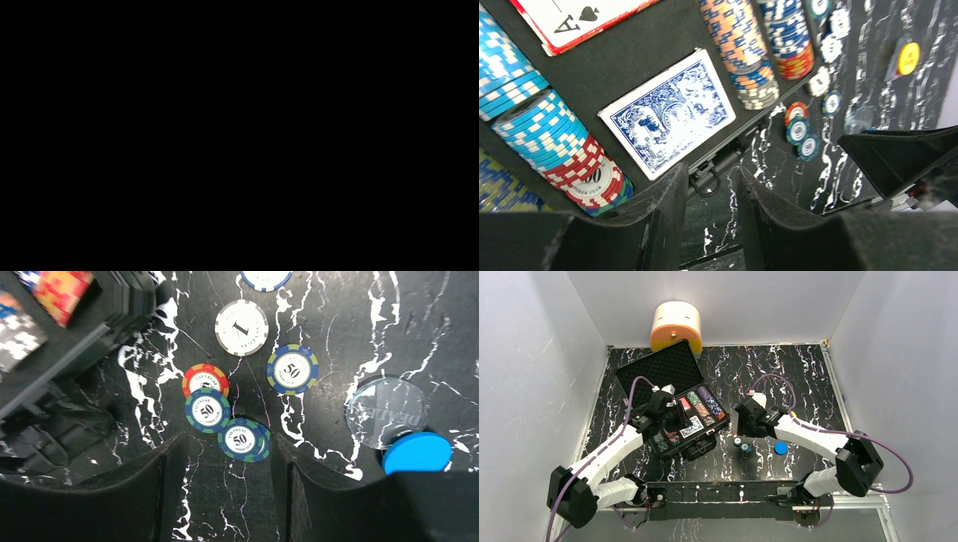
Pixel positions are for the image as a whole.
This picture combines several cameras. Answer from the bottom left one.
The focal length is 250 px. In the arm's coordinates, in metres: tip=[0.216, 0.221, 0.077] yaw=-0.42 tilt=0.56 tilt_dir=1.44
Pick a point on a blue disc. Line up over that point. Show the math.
Blue disc: pixel (416, 452)
Going straight down, the gripper lands at: (243, 405)
Gap right in the picture ≈ 0.139 m
Gap up in the picture ≈ -0.029 m
Picture right, in the arm's axes = (cos(yaw), sin(yaw)) = (cos(-0.42), sin(-0.42)) = (0.913, -0.408)
Picture up, in the arm's axes = (-sin(yaw), cos(yaw)) = (0.408, 0.913)
Move = gap right × picture right + gap up × picture up = 0.139 × (0.913, -0.408) + (-0.029) × (0.408, 0.913) = (0.115, -0.083) m
New position = tip + move = (0.216, 0.221) + (0.115, -0.083) = (0.331, 0.138) m
Length of the move = √(0.115² + (-0.083)²) = 0.142 m
Lined up before moving (within 0.02 m)? 0.142 ≥ 0.02, so no
